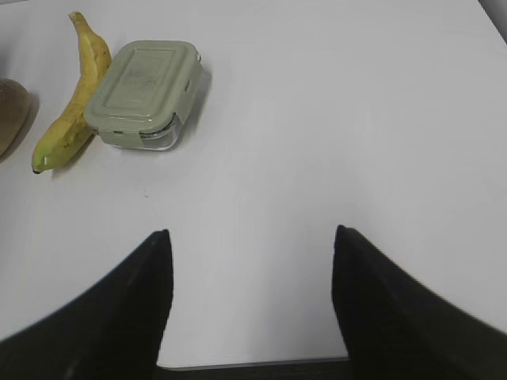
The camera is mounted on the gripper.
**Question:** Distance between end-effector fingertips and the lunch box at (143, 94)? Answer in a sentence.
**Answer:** Measured from the fingertips, the lunch box at (143, 94) is 13.2 in away.

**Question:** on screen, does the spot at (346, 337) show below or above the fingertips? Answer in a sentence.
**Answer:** The spot at (346, 337) appears below the fingertips in the picture.

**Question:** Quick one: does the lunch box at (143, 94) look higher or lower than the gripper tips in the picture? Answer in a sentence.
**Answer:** The lunch box at (143, 94) is higher in the picture.

